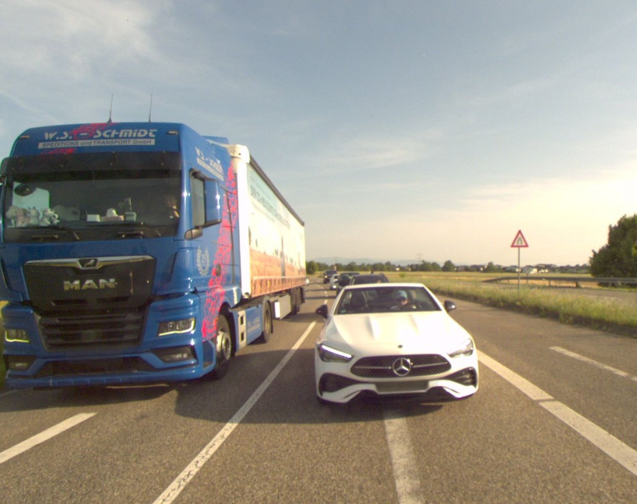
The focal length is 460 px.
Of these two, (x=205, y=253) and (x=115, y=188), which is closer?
(x=115, y=188)

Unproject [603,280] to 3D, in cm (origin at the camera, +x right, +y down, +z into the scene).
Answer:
(1843, 181, 2758)

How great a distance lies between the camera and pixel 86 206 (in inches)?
294

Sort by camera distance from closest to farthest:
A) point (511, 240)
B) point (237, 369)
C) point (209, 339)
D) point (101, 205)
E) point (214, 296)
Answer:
point (209, 339), point (214, 296), point (101, 205), point (237, 369), point (511, 240)

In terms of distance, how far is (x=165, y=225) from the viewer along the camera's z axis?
665 cm

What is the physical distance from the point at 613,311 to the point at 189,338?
35.3 ft

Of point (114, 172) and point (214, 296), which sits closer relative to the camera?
point (114, 172)

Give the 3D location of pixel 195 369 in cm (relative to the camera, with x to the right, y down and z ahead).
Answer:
(-153, 151, 608)

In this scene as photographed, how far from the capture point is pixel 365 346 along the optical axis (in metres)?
5.01

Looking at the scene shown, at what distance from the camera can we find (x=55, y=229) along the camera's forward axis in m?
6.71

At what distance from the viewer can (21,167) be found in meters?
6.26

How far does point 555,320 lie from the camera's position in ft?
41.2

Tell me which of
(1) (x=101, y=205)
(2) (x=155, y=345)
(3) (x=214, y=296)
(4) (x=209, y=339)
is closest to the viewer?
(2) (x=155, y=345)

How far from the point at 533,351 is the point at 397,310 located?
12.0ft

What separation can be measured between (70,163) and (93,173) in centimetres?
34

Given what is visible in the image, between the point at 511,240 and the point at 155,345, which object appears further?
the point at 511,240

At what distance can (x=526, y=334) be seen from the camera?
10638mm

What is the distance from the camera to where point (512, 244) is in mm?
17479

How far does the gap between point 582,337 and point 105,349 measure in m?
9.51

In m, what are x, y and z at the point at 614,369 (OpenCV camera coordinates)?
(4.68, 1.85, 6.66)

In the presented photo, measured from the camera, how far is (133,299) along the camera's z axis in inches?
230

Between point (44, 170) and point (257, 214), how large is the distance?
4.42 m

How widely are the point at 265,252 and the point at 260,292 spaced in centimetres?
140
